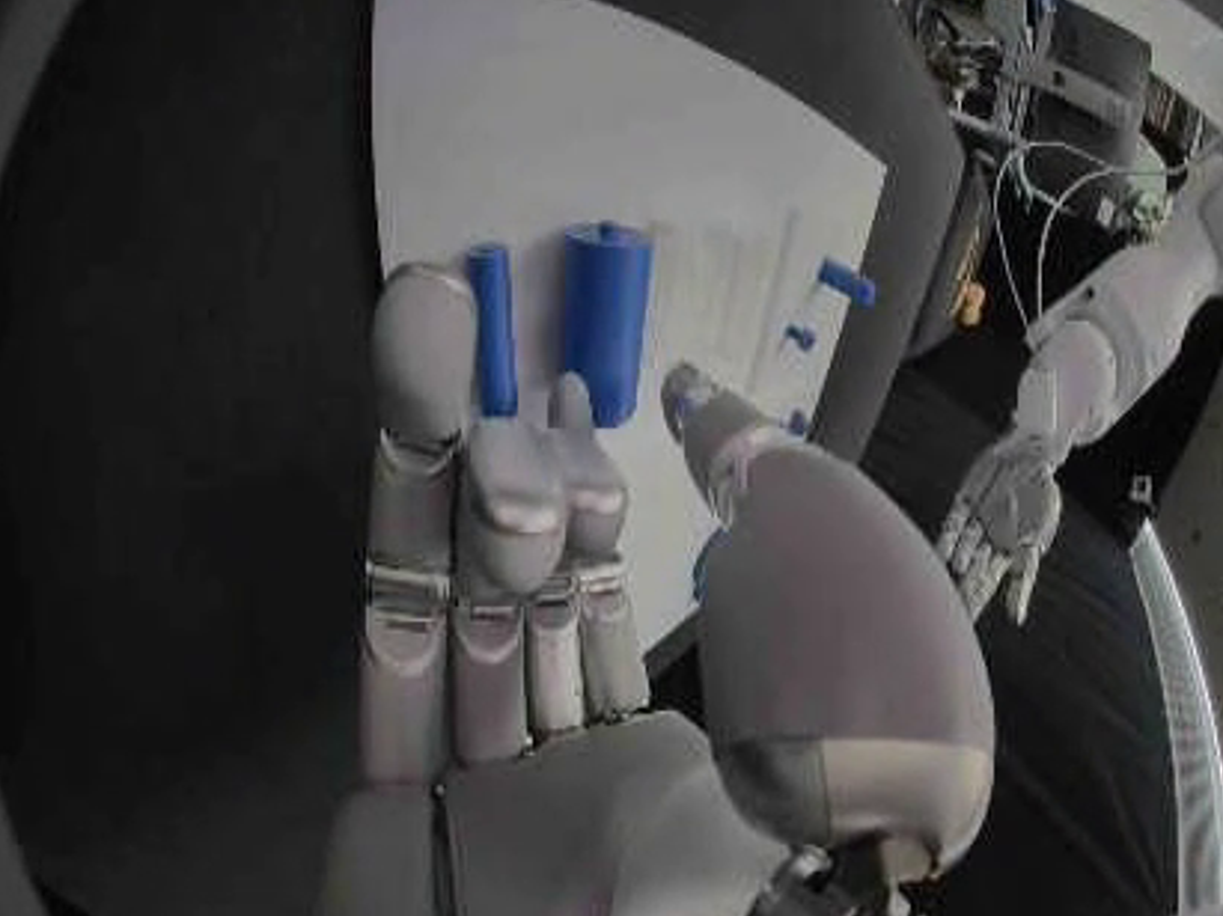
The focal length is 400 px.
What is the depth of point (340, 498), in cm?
12.5
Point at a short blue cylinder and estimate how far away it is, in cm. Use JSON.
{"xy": [608, 266], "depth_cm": 12.0}
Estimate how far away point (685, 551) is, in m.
0.340
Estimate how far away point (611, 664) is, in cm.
11.4
